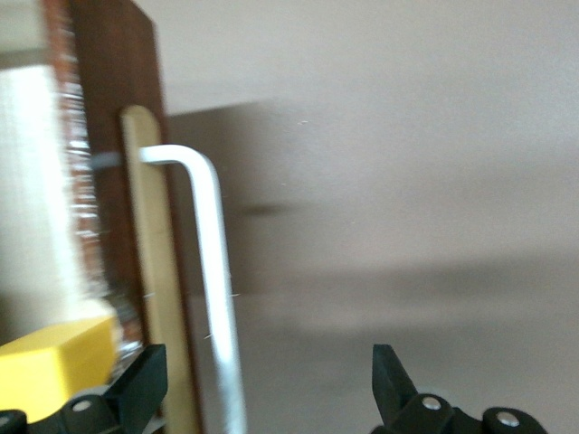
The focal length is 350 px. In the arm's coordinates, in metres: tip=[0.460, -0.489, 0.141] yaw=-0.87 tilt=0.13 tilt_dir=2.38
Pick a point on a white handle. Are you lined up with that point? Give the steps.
White handle: pixel (210, 272)
Where the gripper would land: (302, 274)
Gap right in the picture ≈ -0.032 m
Gap up in the picture ≈ 0.036 m
Picture right, in the arm's axes = (cos(yaw), sin(yaw)) = (cos(-0.87), sin(-0.87)) = (0.645, -0.764)
Picture up, in the arm's axes = (-sin(yaw), cos(yaw)) = (0.764, 0.645)
Move = gap right × picture right + gap up × picture up = -0.032 × (0.645, -0.764) + 0.036 × (0.764, 0.645) = (0.007, 0.048) m
New position = tip + move = (0.460, -0.489) + (0.007, 0.048) = (0.467, -0.441) m
Distance to move = √(0.007² + 0.048²) = 0.049 m
Lined up (within 0.02 m)? 0.049 ≥ 0.02, so no
